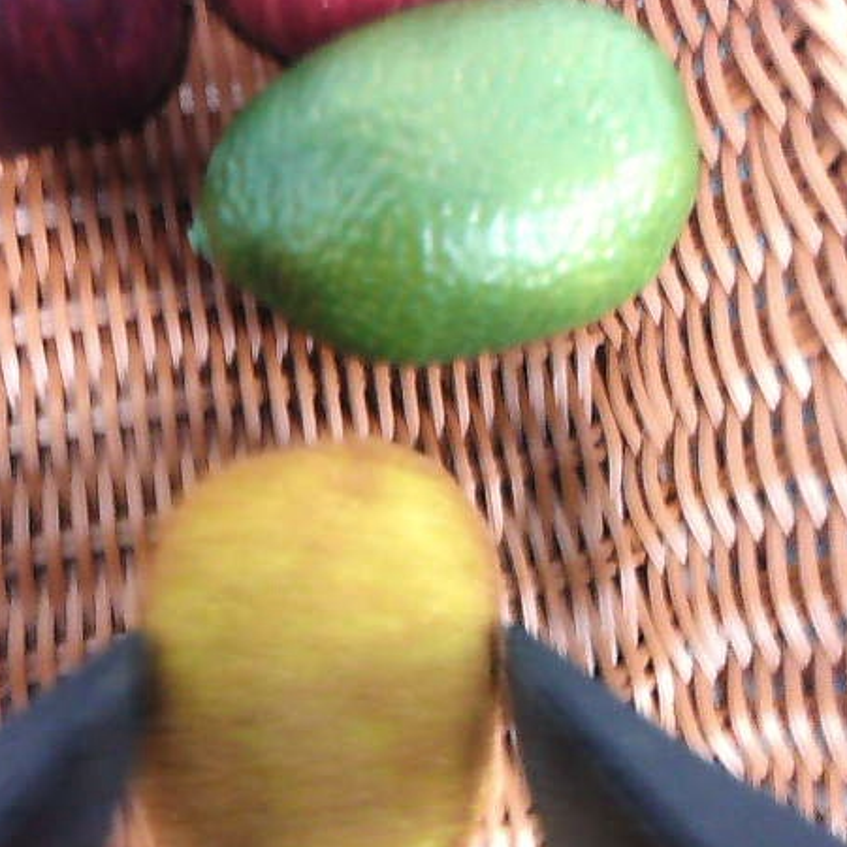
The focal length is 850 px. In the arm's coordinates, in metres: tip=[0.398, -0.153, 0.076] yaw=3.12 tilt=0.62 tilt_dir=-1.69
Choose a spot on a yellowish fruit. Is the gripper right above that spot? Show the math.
Yellowish fruit: at (322, 652)
Where the gripper would land: (333, 650)
Gap right in the image ≈ -0.002 m
Gap up in the image ≈ 0.000 m
Image right, in the arm's axes = (cos(yaw), sin(yaw)) = (cos(3.12), sin(3.12)) = (-1.000, 0.022)
Image up, in the arm's axes = (-sin(yaw), cos(yaw)) = (-0.022, -1.000)
Move = gap right × image right + gap up × image up = -0.002 × (-1.000, 0.022) + 0.000 × (-0.022, -1.000) = (0.002, 0.000) m
New position = tip + move = (0.398, -0.153) + (0.002, 0.000) = (0.400, -0.153) m
Length of the move = √(0.002² + 0.000²) = 0.002 m
Lined up (within 0.02 m)? 0.002 < 0.02, so yes
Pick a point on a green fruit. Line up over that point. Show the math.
Green fruit: at (454, 172)
Where the gripper would land: (333, 650)
Gap right in the image ≈ 0.018 m
Gap up in the image ≈ 0.069 m
Image right, in the arm's axes = (cos(yaw), sin(yaw)) = (cos(3.12), sin(3.12)) = (-1.000, 0.022)
Image up, in the arm's axes = (-sin(yaw), cos(yaw)) = (-0.022, -1.000)
Move = gap right × image right + gap up × image up = 0.018 × (-1.000, 0.022) + 0.069 × (-0.022, -1.000) = (-0.020, -0.069) m
New position = tip + move = (0.398, -0.153) + (-0.020, -0.069) = (0.378, -0.222) m
Length of the move = √((-0.020)² + (-0.069)²) = 0.072 m
Lined up to begin with (within 0.02 m)? 0.072 ≥ 0.02, so no
